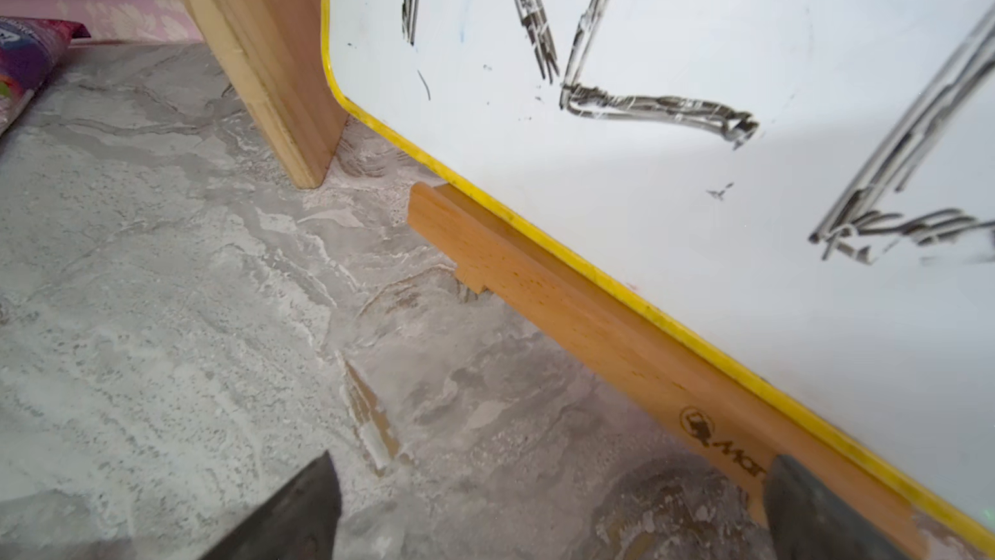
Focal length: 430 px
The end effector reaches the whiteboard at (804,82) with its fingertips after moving 6.5 centimeters to the right, 7.1 centimeters up and 5.3 centimeters forward.
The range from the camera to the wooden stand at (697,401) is 12.8 centimeters.
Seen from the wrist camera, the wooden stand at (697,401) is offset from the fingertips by 4.4 centimeters to the right.
